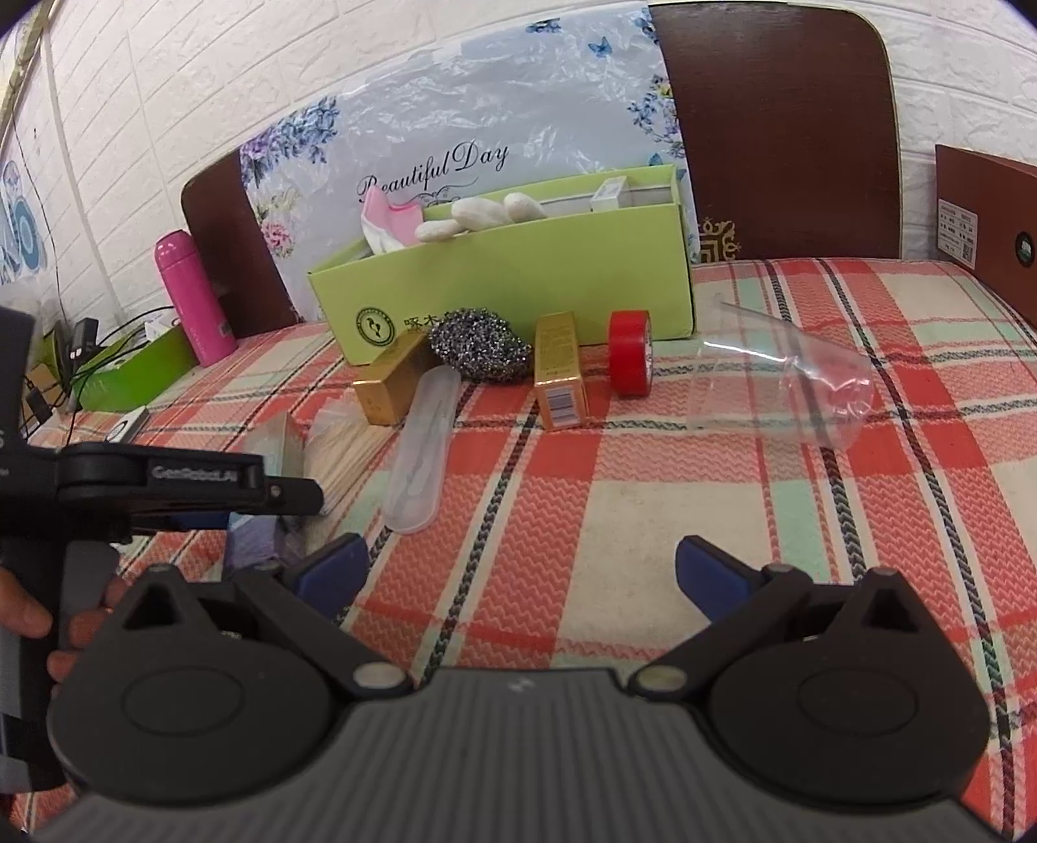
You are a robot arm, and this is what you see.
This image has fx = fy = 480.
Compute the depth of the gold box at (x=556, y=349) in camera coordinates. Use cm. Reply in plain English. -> From the viewpoint of this photo, the gold box at (x=556, y=349) is 26.6 cm away.
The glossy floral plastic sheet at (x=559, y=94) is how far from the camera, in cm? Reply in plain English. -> The glossy floral plastic sheet at (x=559, y=94) appears at a camera distance of 35.3 cm.
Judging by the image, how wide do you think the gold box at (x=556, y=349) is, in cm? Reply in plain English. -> The real-world width of the gold box at (x=556, y=349) is close to 2.3 cm.
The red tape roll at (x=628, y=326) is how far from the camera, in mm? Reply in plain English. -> The depth of the red tape roll at (x=628, y=326) is 242 mm.
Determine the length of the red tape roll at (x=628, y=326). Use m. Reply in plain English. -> Taking its longest dimension, the red tape roll at (x=628, y=326) measures about 0.046 m.
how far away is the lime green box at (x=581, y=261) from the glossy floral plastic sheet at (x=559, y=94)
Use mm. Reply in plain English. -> The direct distance between the glossy floral plastic sheet at (x=559, y=94) and the lime green box at (x=581, y=261) works out to 202 mm.
